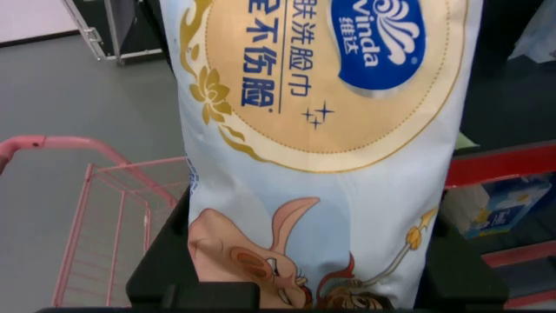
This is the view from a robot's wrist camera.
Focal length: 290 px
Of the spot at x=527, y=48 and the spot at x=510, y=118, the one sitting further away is the spot at x=527, y=48.
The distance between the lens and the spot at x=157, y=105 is 85.8 inches.
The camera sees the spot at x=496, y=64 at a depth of 20.1 inches.
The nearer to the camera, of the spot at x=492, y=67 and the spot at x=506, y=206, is the spot at x=492, y=67.
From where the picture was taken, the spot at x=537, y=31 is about 19.4 inches away.
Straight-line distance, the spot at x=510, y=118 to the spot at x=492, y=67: 5.6 inches.
